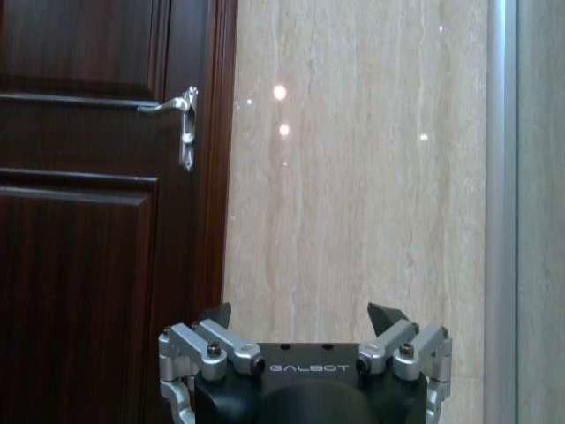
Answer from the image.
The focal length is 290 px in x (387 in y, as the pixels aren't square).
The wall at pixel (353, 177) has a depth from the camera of 56 cm.
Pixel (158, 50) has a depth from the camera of 68 cm.
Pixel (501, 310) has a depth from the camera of 52 cm.
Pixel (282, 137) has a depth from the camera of 57 cm.
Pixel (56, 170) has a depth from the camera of 67 cm.
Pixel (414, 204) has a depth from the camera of 56 cm.
